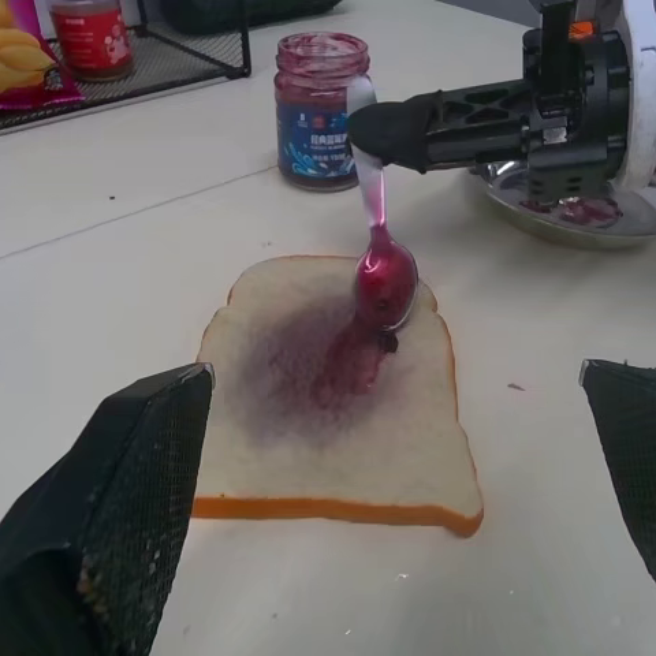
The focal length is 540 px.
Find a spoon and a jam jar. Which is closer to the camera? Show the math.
Spoon: pixel (387, 276), depth ~ 20.9 cm
Jam jar: pixel (317, 62), depth ~ 29.4 cm
Compare the depths: 20.9 < 29.4
Answer: spoon
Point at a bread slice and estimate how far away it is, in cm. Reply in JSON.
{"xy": [380, 457], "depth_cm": 18.3}
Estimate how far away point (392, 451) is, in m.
0.18
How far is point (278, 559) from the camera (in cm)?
16.8
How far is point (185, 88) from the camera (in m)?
0.47
